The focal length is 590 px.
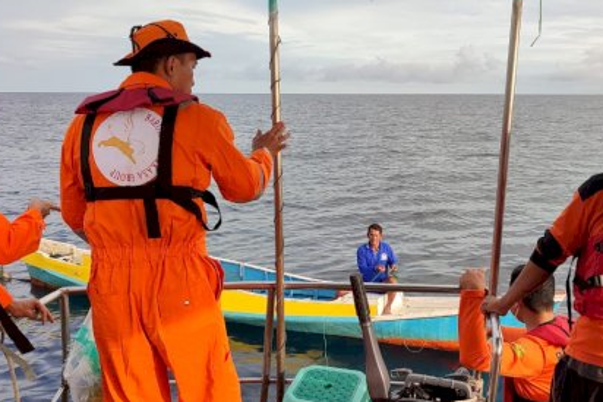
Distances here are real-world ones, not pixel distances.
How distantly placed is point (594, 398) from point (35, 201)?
254cm

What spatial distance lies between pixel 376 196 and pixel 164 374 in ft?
106

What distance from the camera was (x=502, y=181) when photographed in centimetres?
308

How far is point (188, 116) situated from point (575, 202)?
61.9 inches

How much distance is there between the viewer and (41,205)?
2838 mm

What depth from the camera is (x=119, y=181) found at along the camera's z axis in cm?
244

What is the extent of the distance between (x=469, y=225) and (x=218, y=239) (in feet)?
38.1

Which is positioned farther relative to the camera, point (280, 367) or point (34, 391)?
point (34, 391)

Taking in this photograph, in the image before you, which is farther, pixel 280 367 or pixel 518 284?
pixel 280 367

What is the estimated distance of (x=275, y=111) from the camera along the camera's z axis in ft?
10.9

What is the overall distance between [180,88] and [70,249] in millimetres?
17706

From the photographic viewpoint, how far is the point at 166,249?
8.03 feet

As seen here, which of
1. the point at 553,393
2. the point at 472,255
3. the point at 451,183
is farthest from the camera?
the point at 451,183

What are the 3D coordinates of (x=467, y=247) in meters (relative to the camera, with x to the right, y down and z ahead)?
(6.79, 1.91, 24.01)

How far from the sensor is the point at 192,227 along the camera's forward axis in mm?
2474

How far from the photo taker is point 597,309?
2146 mm

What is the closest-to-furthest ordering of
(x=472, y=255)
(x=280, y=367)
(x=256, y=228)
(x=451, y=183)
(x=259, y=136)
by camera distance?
(x=259, y=136) → (x=280, y=367) → (x=472, y=255) → (x=256, y=228) → (x=451, y=183)

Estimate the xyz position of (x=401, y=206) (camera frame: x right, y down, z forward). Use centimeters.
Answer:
(543, 31, 3188)

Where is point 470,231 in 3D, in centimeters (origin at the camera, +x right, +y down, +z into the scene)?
(765, 139, 2657)

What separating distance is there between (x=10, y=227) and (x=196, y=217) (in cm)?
76

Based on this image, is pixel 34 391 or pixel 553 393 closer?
pixel 553 393

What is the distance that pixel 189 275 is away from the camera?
2.46 metres

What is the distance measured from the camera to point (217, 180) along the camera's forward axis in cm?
250
